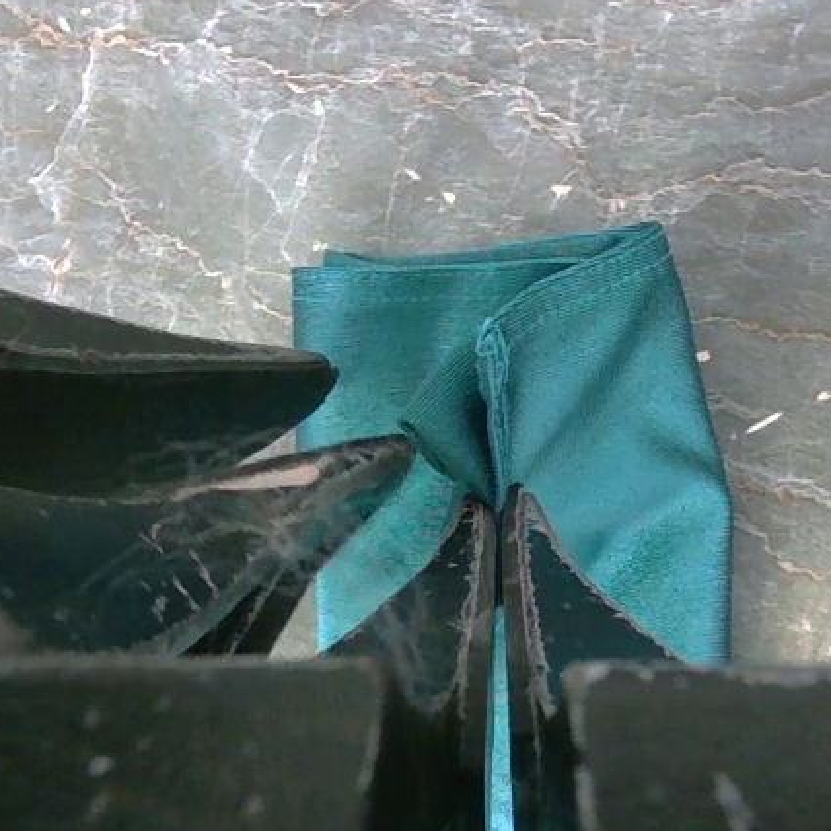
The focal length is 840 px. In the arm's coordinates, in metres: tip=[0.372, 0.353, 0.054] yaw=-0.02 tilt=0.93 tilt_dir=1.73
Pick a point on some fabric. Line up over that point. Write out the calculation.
Fabric: at (506, 349)
Spot straight below the gripper: (549, 493)
Gap right in the picture ≈ -0.001 m
Gap up in the picture ≈ 0.029 m
Picture right, in the arm's axes = (cos(yaw), sin(yaw)) = (cos(-0.02), sin(-0.02)) = (1.000, -0.020)
Picture up, in the arm's axes = (-sin(yaw), cos(yaw)) = (0.020, 1.000)
Move = gap right * picture right + gap up * picture up = -0.001 * (1.000, -0.020) + 0.029 * (0.020, 1.000) = (0.000, 0.029) m
Target = tip + move = (0.372, 0.353) + (0.000, 0.029) = (0.372, 0.382) m
Length of the move = sqrt(0.000^2 + 0.029^2) = 0.029 m
Lined up before the move (within 0.02 m)? 0.029 >= 0.02, so no
